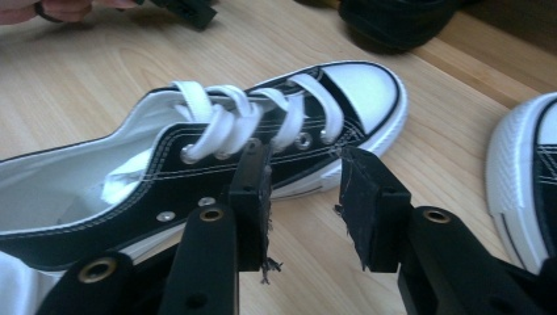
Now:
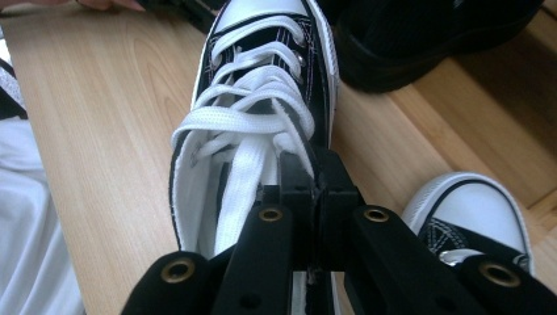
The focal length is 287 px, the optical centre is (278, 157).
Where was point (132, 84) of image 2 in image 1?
[127, 94]
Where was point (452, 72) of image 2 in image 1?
[468, 23]
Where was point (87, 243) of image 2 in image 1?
hidden
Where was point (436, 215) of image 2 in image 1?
[544, 141]
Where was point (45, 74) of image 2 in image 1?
[13, 103]
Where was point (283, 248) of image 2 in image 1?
on the gripper
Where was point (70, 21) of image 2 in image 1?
[36, 45]
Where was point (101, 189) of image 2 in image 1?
hidden
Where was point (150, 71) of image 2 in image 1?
[146, 77]
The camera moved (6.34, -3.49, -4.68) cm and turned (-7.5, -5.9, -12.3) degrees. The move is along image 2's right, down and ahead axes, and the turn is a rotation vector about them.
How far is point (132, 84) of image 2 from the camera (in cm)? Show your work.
In image 1: (127, 94)
Lens distortion: small
Without the rotation = (127, 94) rotated by (7.5, 5.9, 12.3) degrees = (178, 29)
Shift in y = 29 - 84 = -55 px
Pixels from centre = 29 - 157 = -128 px
Depth = (focal length * move down - pixels from centre * move ahead) / shift = (287 * (-3.49) - (-128) * (-4.68)) / (-55) = (-1001.63 - 599.04) / (-55) = -1600.67 / (-55) = 29.1 cm
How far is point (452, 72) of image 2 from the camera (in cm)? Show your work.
In image 1: (468, 23)
Lens distortion: small
Without the rotation = (468, 23) rotated by (7.5, 5.9, 12.3) degrees = (562, 15)
Shift in x = 562 - 452 = 110 px
Pixels from centre = 562 - 278 = 284 px
Depth = (focal length * move right - pixels from centre * move ahead) / shift = (287 * 6.34 - 284 * (-4.68)) / 110 = (1819.58 - (-1329.12)) / 110 = 3148.7 / 110 = 28.6 cm
